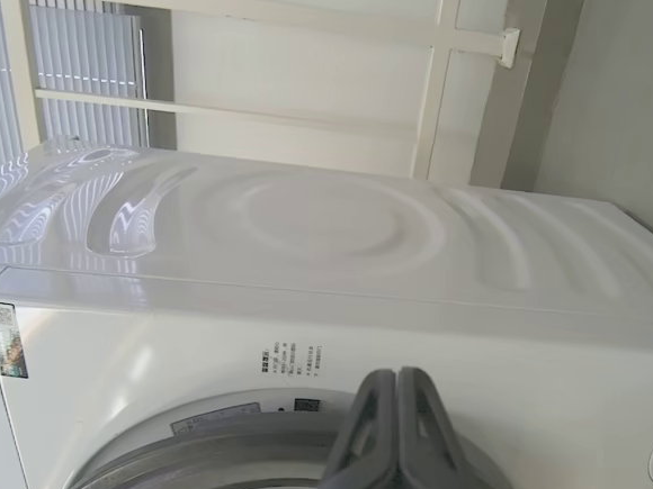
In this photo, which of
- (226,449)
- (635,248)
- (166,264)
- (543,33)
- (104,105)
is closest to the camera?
(226,449)

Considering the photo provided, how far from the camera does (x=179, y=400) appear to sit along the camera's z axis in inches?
16.77

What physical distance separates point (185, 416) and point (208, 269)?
0.116m

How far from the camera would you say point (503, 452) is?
1.480 ft

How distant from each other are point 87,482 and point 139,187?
28.8cm

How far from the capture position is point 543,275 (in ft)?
1.608

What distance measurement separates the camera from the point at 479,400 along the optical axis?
0.425 m

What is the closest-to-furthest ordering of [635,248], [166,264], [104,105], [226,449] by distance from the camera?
1. [226,449]
2. [166,264]
3. [635,248]
4. [104,105]

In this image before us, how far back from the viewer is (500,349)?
0.403 m

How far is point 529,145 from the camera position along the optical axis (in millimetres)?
1095

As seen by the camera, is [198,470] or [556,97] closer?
[198,470]

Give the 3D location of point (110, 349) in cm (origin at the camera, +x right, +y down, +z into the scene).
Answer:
(-15.4, 7.6, 40.6)

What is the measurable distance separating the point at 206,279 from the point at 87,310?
86mm

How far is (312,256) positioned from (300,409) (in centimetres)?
13.0

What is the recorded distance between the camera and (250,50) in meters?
1.122

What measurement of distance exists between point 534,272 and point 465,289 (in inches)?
3.43

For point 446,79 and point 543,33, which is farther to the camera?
point 446,79

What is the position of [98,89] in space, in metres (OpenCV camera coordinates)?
(-0.440, -0.299, 1.141)

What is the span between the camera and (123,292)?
0.412 m

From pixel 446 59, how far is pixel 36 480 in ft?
3.245

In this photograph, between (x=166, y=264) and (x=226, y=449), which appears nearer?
(x=226, y=449)

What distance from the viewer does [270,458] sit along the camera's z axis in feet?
1.300

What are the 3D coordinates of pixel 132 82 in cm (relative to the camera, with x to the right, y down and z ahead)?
(-37.6, -31.3, 114.0)
